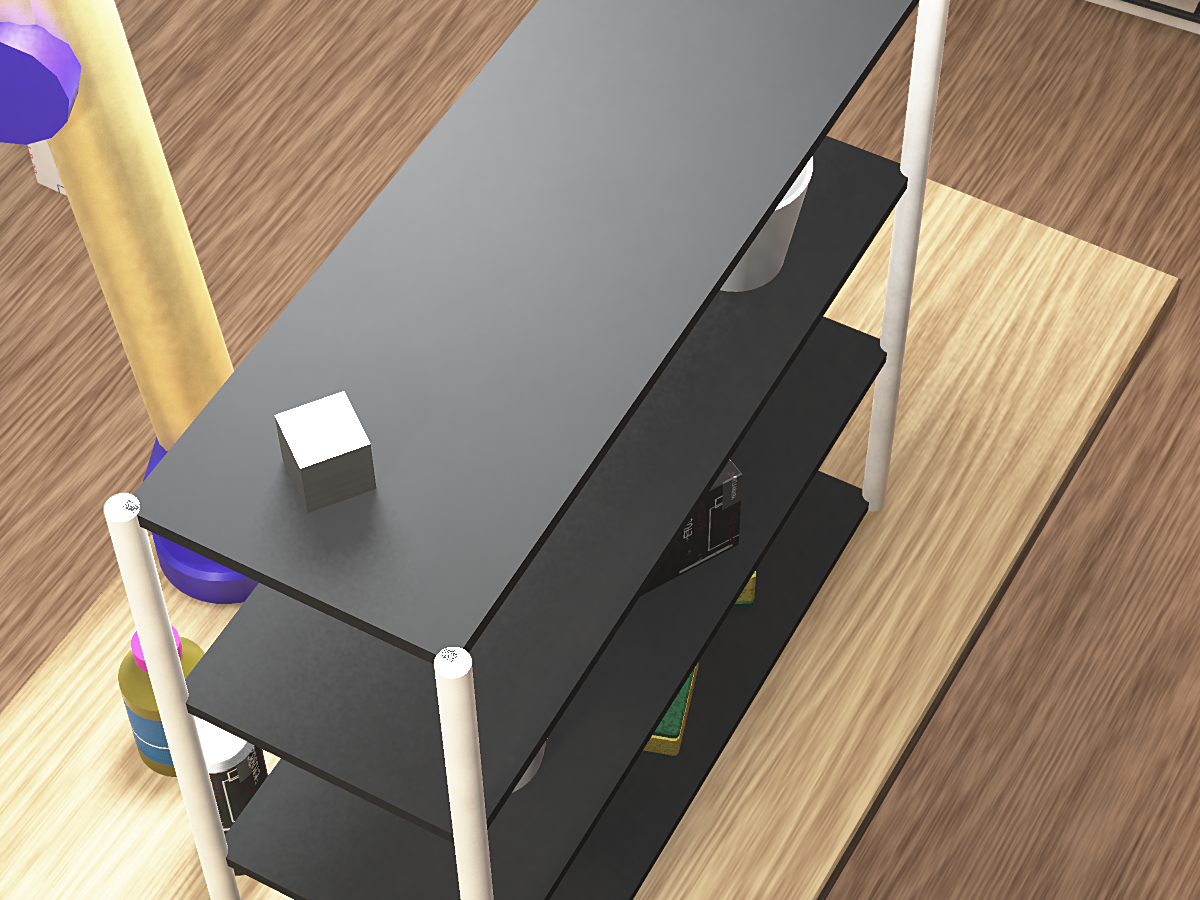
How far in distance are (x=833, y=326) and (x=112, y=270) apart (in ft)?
1.520

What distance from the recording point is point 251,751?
1.521 m

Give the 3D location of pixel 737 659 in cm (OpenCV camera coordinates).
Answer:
(9.1, 13.8, 169.9)

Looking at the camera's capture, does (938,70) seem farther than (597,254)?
Yes

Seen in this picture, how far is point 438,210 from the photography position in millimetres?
1290

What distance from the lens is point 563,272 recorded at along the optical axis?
1.264 m

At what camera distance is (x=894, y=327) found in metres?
1.628

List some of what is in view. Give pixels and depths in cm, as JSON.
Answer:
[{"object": "cube", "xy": [326, 451], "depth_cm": 115.5}]

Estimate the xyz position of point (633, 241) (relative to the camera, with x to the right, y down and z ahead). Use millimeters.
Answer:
(17, -103, 1276)

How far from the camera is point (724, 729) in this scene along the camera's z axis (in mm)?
1667

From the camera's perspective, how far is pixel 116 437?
3.013 metres

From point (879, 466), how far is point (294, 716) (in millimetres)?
575

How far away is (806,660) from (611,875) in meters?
0.209

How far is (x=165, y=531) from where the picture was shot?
1174 mm

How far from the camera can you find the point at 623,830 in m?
1.622

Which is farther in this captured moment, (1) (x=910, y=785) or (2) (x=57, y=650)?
(1) (x=910, y=785)

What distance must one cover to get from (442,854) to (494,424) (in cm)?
32.9

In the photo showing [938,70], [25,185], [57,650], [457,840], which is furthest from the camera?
[25,185]
